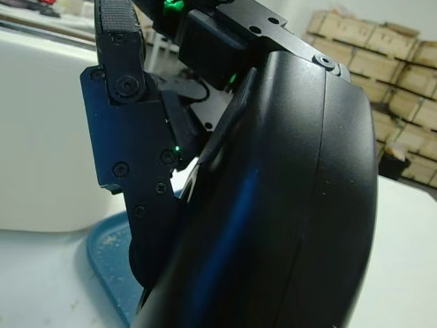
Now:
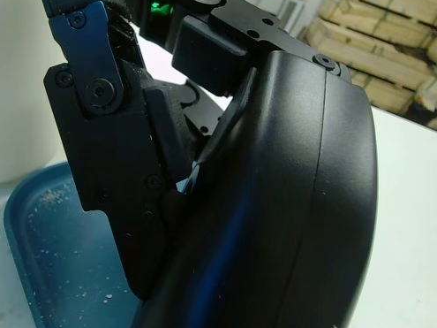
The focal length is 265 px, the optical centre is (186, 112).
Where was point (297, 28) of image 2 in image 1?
hidden
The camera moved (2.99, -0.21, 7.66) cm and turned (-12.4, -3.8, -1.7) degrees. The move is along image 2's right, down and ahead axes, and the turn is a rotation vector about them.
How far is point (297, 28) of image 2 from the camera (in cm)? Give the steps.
Same point in image 1: hidden, so can't triangulate
Depth by eye ≈ 353.4 cm
